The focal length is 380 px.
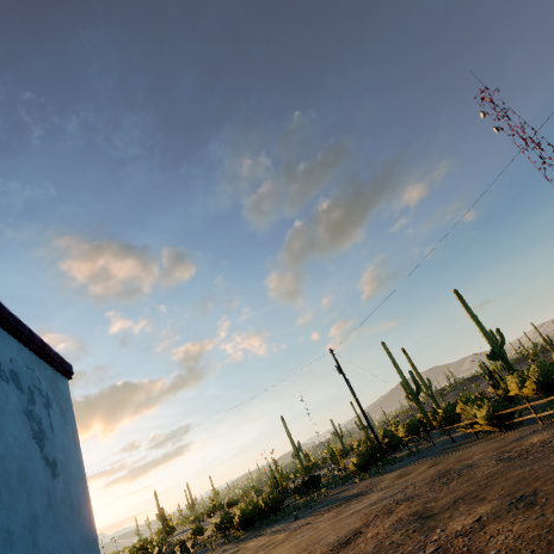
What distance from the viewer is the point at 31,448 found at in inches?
171

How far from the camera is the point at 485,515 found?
21.2 feet

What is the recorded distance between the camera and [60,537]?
14.0ft

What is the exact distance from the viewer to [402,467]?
2027cm

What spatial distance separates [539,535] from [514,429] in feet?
45.1

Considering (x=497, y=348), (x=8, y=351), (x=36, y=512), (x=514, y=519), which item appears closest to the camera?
(x=36, y=512)

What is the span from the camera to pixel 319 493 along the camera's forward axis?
75.8ft

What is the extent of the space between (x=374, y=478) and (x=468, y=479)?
1263 cm

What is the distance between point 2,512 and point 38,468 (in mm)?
1007

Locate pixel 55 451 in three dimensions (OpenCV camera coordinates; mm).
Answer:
(-2877, 2293, 4958)

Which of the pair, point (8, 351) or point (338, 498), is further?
point (338, 498)

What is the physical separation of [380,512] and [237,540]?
1559 centimetres

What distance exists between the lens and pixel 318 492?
25.0 meters

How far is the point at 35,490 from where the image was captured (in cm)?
409

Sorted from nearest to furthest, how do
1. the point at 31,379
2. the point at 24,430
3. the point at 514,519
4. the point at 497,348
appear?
the point at 24,430
the point at 31,379
the point at 514,519
the point at 497,348

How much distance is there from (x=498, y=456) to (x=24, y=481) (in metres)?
12.7

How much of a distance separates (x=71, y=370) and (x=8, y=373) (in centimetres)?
220

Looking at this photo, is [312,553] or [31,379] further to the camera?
[312,553]

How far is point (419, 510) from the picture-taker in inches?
351

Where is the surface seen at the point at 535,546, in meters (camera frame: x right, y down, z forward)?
(3.21, 3.35, 4.59)

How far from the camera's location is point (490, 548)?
16.8ft

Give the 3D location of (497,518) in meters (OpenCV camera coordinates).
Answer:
(3.63, 3.99, 6.09)

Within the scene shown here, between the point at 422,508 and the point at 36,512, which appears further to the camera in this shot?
the point at 422,508
